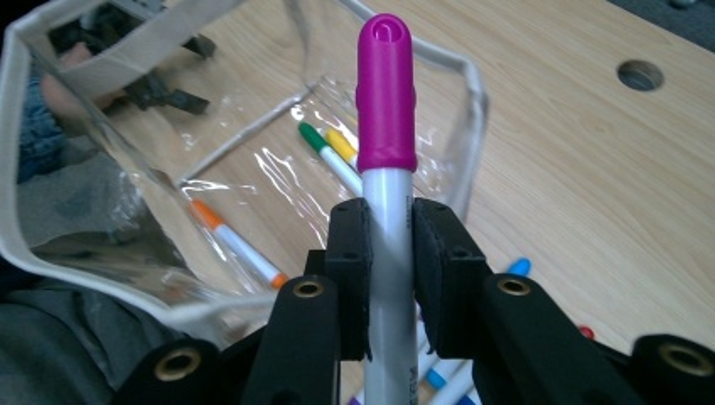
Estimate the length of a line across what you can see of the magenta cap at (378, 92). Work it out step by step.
Real size: about 1.8 cm
Edge pixels: (356, 93), (413, 92)
Apparent size = sqrt((413 - 356)^2 + (93 - 92)^2) = 57 px
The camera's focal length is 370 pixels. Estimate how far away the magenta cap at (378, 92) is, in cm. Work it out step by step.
Distance = focal length * real size / apparent size = 370 * 1.8 / 57 = 11.7 cm
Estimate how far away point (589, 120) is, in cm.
39.7
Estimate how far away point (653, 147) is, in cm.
37.7
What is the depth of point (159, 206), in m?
0.38
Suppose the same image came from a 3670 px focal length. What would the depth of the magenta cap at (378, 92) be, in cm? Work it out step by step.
Distance = focal length * real size / apparent size = 3670 * 1.8 / 57 = 115.9 cm
